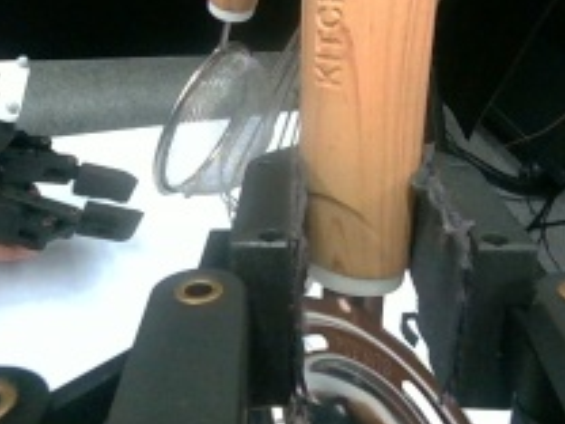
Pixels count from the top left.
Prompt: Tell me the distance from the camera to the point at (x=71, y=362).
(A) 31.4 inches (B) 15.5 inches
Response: (B) 15.5 inches

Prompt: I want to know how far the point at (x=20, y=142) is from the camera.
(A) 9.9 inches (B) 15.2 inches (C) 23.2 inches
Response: (B) 15.2 inches

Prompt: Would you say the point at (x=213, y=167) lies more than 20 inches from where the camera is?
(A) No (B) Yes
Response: (A) No

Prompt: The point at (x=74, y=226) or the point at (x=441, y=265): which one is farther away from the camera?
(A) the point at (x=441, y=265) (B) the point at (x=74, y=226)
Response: (B) the point at (x=74, y=226)

